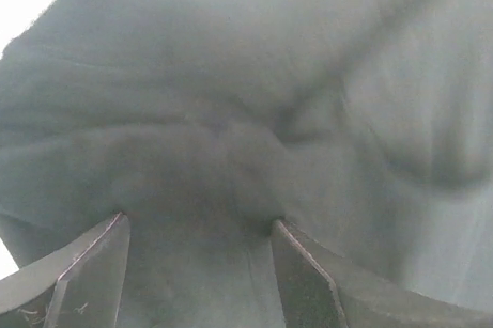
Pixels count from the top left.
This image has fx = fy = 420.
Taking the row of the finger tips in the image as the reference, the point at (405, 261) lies below it.
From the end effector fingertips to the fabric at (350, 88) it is 7.5 centimeters.
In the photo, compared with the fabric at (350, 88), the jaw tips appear lower.
